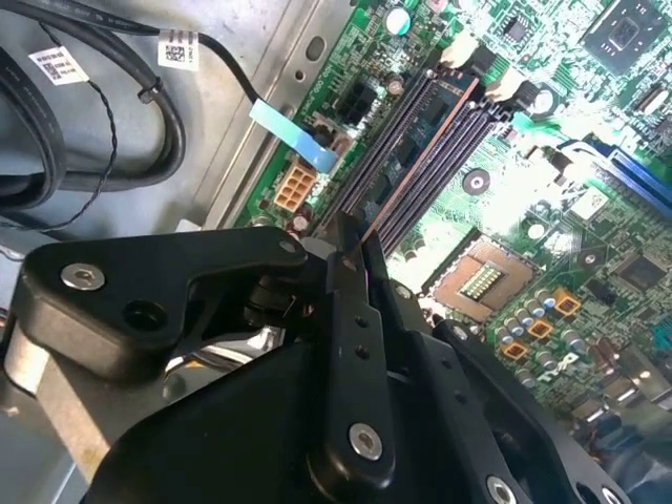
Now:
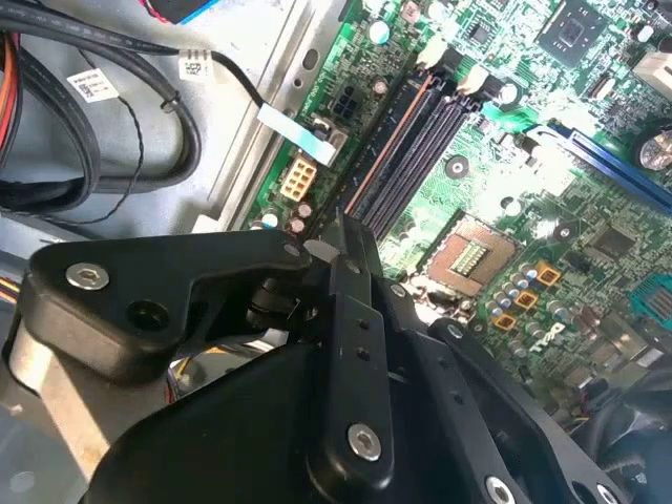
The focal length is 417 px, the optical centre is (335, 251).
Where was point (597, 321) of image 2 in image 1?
[616, 355]
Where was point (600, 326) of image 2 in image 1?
[618, 360]
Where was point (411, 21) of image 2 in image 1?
[436, 10]
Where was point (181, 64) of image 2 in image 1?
[160, 47]
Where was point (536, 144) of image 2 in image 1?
[568, 161]
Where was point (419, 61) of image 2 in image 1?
[444, 59]
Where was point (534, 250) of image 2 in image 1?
[554, 276]
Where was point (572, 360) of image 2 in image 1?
[583, 391]
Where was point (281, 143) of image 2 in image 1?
[277, 145]
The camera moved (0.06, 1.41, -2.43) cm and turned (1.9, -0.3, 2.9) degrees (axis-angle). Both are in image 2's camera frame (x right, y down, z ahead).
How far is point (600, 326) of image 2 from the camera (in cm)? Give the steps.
Same point in image 1: (618, 360)
Lens distortion: small
Corrected for the turn = (618, 360) rotated by (-1.9, 0.3, -2.9) degrees = (629, 361)
Shift in y = 361 - 326 = 35 px
Pixels from centre = 361 - 251 = 110 px
Depth = (focal length * move down - pixels from centre * move ahead) / shift = (417 * 1.41 - 110 * (-2.43)) / 35 = (587.97 - (-267.3)) / 35 = 855.27 / 35 = 24.4 cm
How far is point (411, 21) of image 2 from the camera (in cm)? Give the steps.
Same point in image 1: (436, 10)
Lens distortion: small
Corrected for the turn = (436, 10) rotated by (-1.9, 0.3, -2.9) degrees = (425, 23)
Shift in x = 425 - 411 = 14 px
Pixels from centre = 425 - 335 = 90 px
Depth = (focal length * move right - pixels from centre * move ahead) / shift = (417 * 0.06 - 90 * (-2.43)) / 14 = (25.02 - (-218.7)) / 14 = 243.72 / 14 = 17.4 cm
